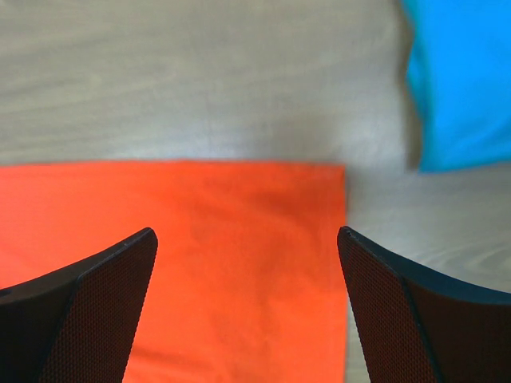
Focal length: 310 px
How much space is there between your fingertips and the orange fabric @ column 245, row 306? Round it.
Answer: That's about 5 inches.
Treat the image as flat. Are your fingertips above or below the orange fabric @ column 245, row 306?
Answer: In the image, the fingertips are above the orange fabric @ column 245, row 306.
